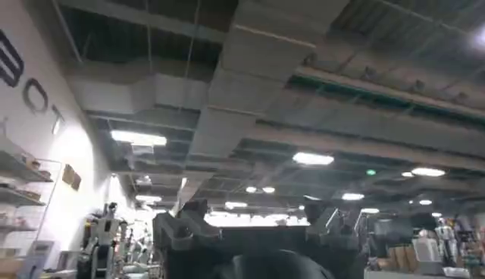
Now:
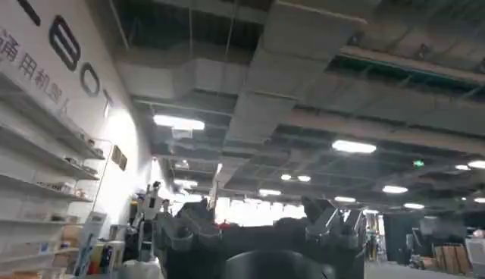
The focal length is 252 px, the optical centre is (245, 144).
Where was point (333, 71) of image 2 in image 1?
[290, 90]
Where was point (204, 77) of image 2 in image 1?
[164, 93]
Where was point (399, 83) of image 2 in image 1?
[350, 101]
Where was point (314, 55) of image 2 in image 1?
[272, 75]
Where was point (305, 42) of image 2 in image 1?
[262, 62]
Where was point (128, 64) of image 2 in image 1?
[81, 78]
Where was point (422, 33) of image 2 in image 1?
[367, 57]
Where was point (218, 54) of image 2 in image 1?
[178, 71]
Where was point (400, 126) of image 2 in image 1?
[354, 139]
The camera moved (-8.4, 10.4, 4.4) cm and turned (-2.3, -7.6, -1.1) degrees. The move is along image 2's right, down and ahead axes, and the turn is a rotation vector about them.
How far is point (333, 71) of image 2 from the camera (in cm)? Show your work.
In image 1: (290, 90)
Lens distortion: small
Corrected for the turn = (290, 90) rotated by (2.3, 7.6, 1.1) degrees = (327, 79)
Disparity in y = 79 - 71 = 8 px, too small to triangulate
Depth by eye ≈ 488.8 cm
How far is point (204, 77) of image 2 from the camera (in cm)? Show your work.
In image 1: (164, 93)
Lens distortion: small
Corrected for the turn = (164, 93) rotated by (2.3, 7.6, 1.1) degrees = (200, 83)
Disparity in y = 83 - 77 = 6 px, too small to triangulate
Depth by eye ≈ 523.5 cm
